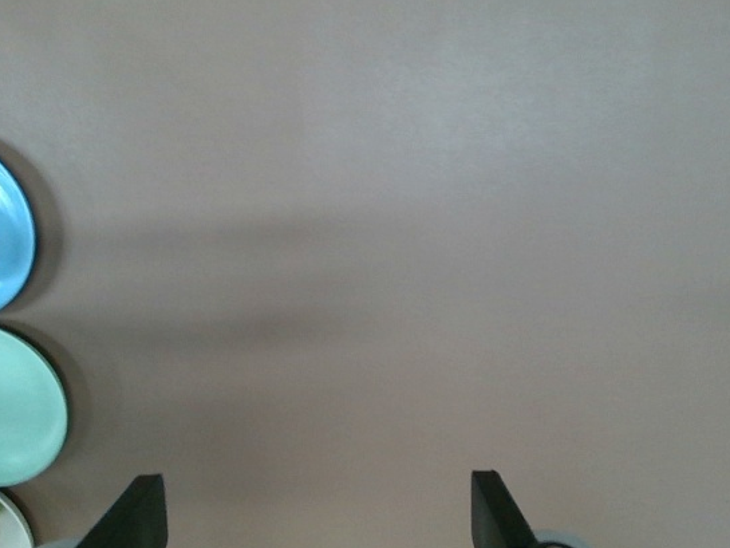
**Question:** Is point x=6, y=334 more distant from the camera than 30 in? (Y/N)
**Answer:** N

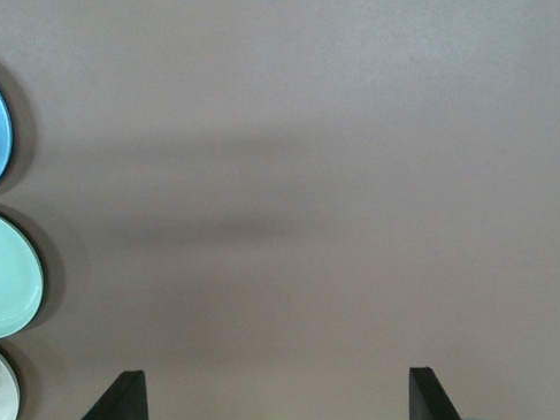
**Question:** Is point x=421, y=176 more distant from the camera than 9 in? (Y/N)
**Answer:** Y

